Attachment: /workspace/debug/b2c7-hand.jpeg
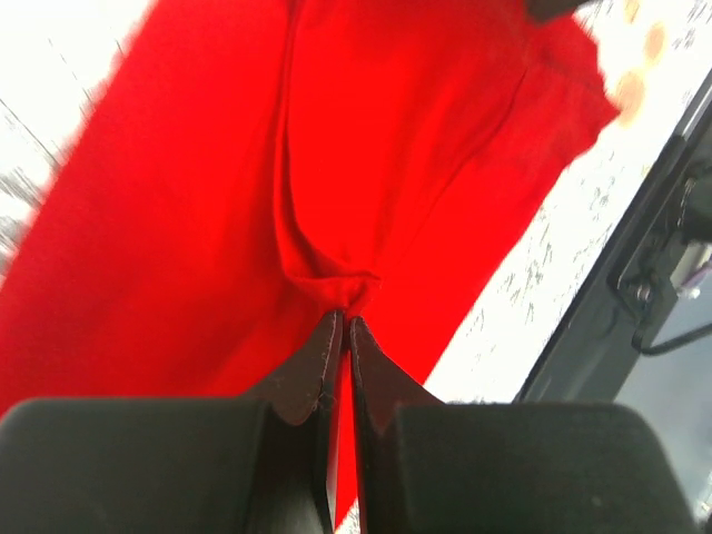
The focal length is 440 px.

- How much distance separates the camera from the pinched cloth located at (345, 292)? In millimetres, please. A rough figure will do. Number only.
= 173
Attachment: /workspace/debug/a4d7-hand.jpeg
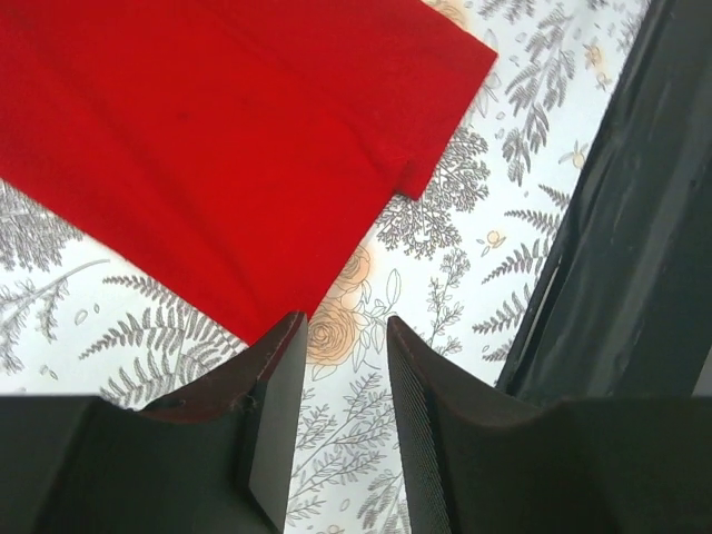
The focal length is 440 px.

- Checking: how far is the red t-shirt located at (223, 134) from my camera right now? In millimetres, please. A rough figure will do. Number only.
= 232
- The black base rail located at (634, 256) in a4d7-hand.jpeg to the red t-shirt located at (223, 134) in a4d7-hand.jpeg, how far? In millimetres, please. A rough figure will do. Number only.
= 264
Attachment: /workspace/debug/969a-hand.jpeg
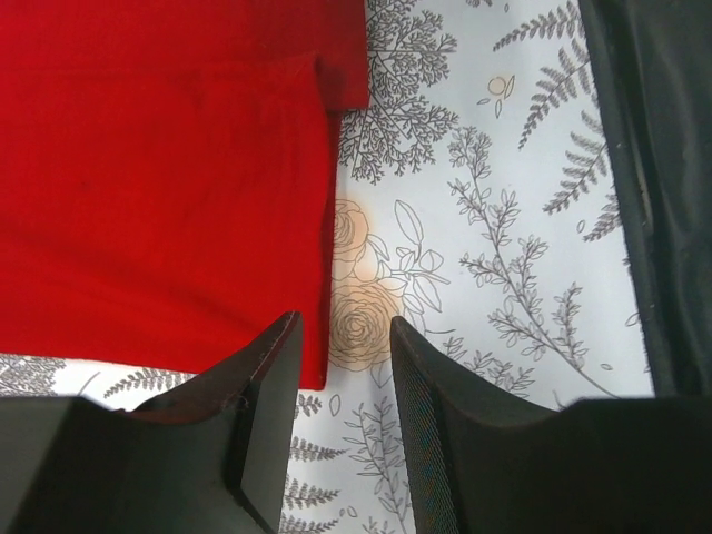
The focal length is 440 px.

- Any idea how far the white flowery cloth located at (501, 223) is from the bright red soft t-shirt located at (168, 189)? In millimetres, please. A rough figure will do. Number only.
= 144
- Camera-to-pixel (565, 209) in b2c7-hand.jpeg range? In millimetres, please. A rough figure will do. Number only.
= 285
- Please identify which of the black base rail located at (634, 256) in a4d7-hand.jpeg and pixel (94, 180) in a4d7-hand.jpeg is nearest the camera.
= pixel (94, 180) in a4d7-hand.jpeg
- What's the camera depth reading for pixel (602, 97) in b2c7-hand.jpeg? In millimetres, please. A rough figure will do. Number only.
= 245
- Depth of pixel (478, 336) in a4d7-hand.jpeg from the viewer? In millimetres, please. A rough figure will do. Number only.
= 266
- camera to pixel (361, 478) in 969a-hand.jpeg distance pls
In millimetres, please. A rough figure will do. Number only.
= 185
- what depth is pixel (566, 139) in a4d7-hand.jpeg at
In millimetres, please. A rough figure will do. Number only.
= 265
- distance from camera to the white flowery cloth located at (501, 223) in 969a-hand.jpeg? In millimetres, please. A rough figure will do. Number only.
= 181
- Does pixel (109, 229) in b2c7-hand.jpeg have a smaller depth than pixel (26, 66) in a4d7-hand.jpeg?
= yep
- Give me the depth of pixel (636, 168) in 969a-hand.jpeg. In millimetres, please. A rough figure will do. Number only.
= 176
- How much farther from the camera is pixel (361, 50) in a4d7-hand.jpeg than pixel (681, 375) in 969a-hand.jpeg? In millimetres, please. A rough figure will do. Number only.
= 66
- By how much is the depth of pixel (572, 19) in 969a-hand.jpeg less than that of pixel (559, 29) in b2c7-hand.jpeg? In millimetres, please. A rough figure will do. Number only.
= 52
